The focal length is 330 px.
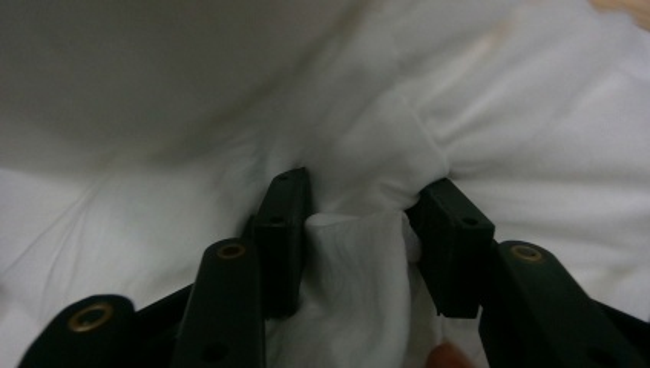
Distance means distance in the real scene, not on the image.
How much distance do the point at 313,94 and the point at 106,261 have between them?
8.8 cm

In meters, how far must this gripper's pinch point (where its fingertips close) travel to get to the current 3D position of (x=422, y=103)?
0.042

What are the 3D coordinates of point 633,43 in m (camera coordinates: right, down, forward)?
(0.134, -0.061, 0.144)

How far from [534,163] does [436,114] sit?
0.128ft

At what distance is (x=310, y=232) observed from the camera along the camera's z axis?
95 mm

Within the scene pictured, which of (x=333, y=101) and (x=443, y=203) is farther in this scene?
(x=333, y=101)

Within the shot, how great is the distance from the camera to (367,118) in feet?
0.352

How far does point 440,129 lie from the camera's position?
111mm

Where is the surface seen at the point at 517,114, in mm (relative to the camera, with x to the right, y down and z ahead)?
(68, -25, 117)

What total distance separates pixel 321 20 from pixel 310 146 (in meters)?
0.044

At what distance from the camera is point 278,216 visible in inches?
3.01

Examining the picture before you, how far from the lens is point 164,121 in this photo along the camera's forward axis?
5.01 inches

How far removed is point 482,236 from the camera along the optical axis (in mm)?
71

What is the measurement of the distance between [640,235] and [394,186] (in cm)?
8.9

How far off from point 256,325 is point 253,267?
1.5 centimetres

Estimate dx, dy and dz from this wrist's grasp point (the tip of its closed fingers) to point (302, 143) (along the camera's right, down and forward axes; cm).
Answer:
(-1.6, -2.0, 0.2)

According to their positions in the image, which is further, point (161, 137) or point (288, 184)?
point (161, 137)

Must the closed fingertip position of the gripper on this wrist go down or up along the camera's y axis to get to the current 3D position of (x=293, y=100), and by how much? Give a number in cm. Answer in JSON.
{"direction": "up", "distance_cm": 3.6}

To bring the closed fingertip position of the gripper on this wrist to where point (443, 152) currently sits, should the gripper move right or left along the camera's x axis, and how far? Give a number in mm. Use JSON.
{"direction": "right", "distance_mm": 30}

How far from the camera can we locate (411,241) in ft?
0.309

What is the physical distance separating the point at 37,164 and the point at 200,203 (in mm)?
68

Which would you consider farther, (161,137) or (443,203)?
(161,137)

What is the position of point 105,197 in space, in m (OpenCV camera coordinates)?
(-0.080, 0.005, 0.121)

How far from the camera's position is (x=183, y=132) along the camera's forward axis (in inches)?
5.03

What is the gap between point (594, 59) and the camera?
0.136 meters
